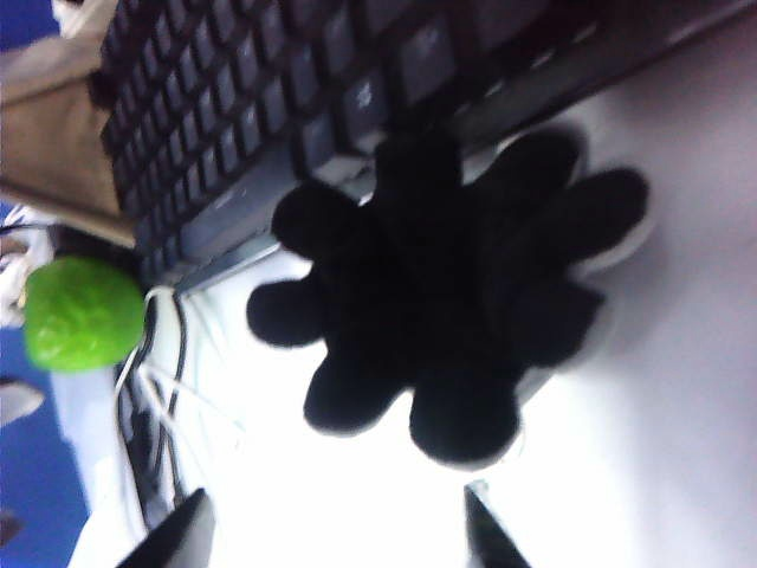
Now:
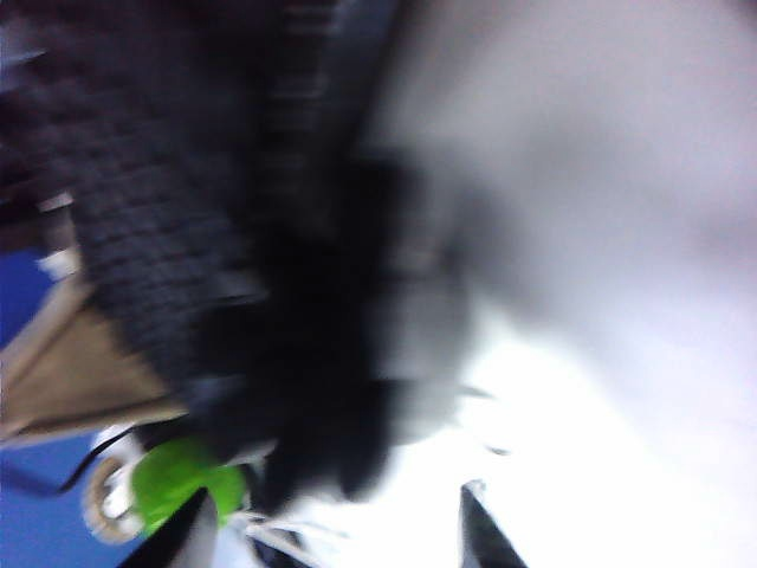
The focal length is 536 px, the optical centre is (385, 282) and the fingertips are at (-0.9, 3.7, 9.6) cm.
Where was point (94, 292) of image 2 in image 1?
[101, 69]
